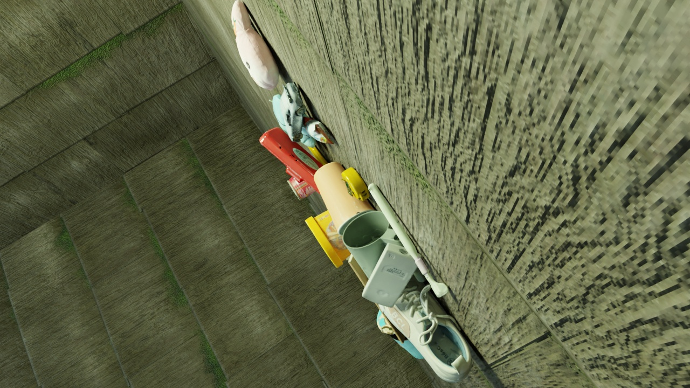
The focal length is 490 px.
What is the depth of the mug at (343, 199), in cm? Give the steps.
Endpoints: (319, 168), (354, 216)
Physical size ~ 11.0 cm
Apparent size = sqrt((354 - 319)**2 + (216 - 168)**2) = 59 px
Depth = focal length * physical size / apparent size = 490 * 11.0 / 59 = 91.4 cm
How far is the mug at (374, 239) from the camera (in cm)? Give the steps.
Endpoints: (378, 210), (367, 278)
Physical size ~ 11.0 cm
Apparent size = sqrt((378 - 367)**2 + (278 - 210)**2) = 69 px
Depth = focal length * physical size / apparent size = 490 * 11.0 / 69 = 78.1 cm
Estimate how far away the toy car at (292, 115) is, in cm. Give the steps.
Endpoints: (286, 83), (300, 140)
Physical size ~ 10.3 cm
Apparent size = sqrt((300 - 286)**2 + (140 - 83)**2) = 59 px
Depth = focal length * physical size / apparent size = 490 * 10.3 / 59 = 85.5 cm
